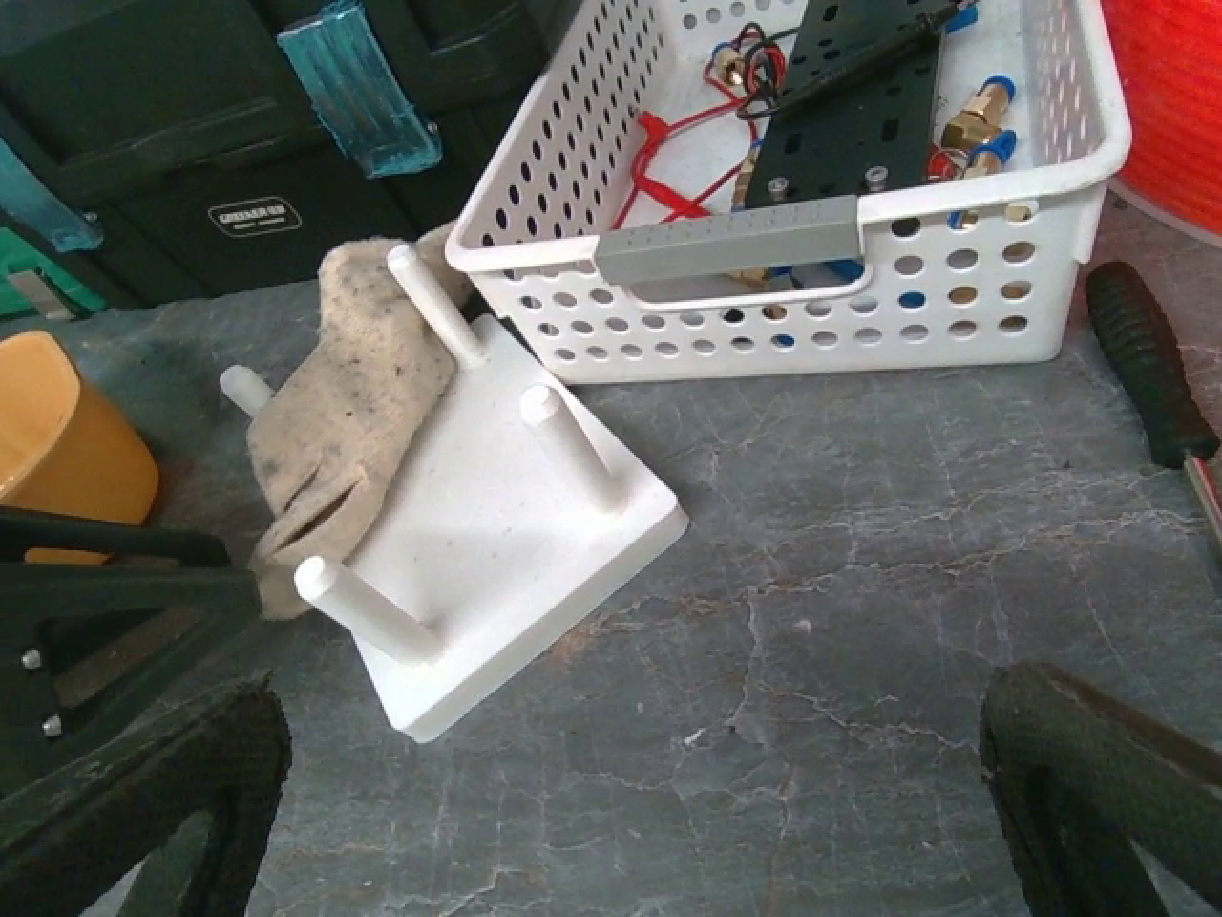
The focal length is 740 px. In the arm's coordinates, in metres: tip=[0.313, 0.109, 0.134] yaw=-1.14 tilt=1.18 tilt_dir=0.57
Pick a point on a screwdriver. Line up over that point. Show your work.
Screwdriver: pixel (1131, 325)
Spot straight below the gripper: (776, 881)
Gap right in the image ≈ 0.132 m
Gap up in the image ≈ 0.141 m
Image right, in the arm's axes = (cos(yaw), sin(yaw)) = (cos(-1.14), sin(-1.14)) = (0.418, -0.909)
Image up, in the arm's axes = (-sin(yaw), cos(yaw)) = (0.909, 0.418)
Move = gap right × image right + gap up × image up = 0.132 × (0.418, -0.909) + 0.141 × (0.909, 0.418) = (0.183, -0.061) m
Goal = tip + move = (0.313, 0.109) + (0.183, -0.061) = (0.496, 0.048) m
Distance to move = √(0.183² + (-0.061)²) = 0.193 m
Lined up to begin with (within 0.02 m)? 0.193 ≥ 0.02, so no
